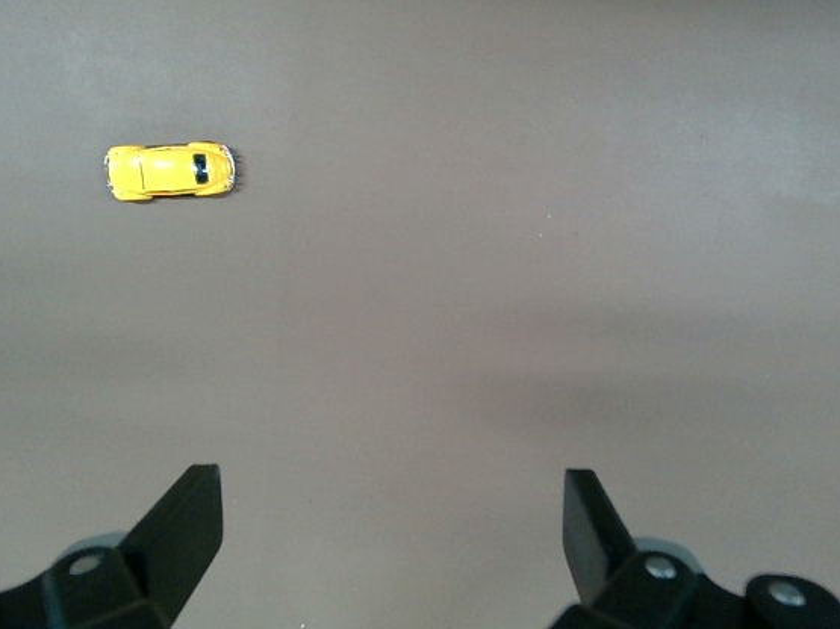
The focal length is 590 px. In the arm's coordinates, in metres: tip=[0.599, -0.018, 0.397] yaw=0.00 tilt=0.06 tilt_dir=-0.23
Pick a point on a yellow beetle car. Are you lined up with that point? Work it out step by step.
Yellow beetle car: pixel (188, 168)
Spot straight below the gripper: (397, 278)
Error right in the picture ≈ -0.175 m
Error up in the picture ≈ 0.103 m
Picture right, in the arm's axes = (cos(yaw), sin(yaw)) = (cos(0.00), sin(0.00)) = (1.000, 0.000)
Picture up, in the arm's axes = (-sin(yaw), cos(yaw)) = (0.000, 1.000)
Move = error right × picture right + error up × picture up = -0.175 × (1.000, 0.000) + 0.103 × (0.000, 1.000) = (-0.175, 0.103) m
Goal = tip + move = (0.599, -0.018) + (-0.175, 0.103) = (0.424, 0.085) m
Distance to move = √((-0.175)² + 0.103²) = 0.203 m
Lined up (within 0.02 m)? 0.203 ≥ 0.02, so no
